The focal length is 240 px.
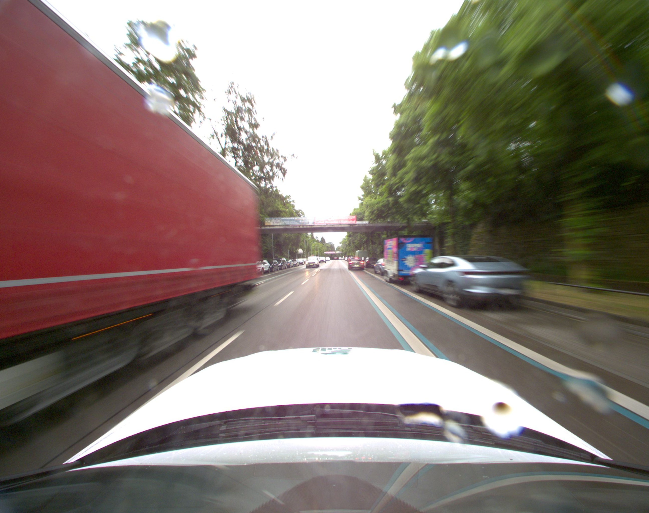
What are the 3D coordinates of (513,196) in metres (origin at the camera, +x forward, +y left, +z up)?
(17.31, -13.12, 4.15)

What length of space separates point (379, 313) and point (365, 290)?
14.4ft

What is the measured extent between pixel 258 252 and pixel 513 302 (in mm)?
8005

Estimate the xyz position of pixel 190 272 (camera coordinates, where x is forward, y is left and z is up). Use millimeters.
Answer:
(4361, 2487, -301)

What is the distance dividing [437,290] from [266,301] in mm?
5871

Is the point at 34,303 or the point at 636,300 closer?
the point at 34,303

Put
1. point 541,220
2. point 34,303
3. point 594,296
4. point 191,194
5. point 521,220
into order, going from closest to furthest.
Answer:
point 34,303
point 191,194
point 594,296
point 541,220
point 521,220

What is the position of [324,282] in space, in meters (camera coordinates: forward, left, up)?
(14.07, 0.24, -1.60)

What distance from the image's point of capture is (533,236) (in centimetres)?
1532

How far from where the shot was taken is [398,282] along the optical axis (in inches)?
535

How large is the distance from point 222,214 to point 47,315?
155 inches

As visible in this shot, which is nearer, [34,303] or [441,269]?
[34,303]

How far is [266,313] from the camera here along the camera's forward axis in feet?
21.5

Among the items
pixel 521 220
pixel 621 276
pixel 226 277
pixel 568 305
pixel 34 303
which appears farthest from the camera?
pixel 521 220

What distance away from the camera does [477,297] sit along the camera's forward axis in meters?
6.49

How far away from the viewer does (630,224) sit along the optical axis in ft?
33.9

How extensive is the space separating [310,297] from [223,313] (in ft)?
12.4

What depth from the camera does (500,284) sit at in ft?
21.0

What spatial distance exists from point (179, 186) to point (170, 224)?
742 mm

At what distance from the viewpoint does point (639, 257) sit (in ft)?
32.5

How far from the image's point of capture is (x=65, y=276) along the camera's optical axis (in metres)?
2.36

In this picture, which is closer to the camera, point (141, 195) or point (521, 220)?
point (141, 195)

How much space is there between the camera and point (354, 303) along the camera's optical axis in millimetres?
7764
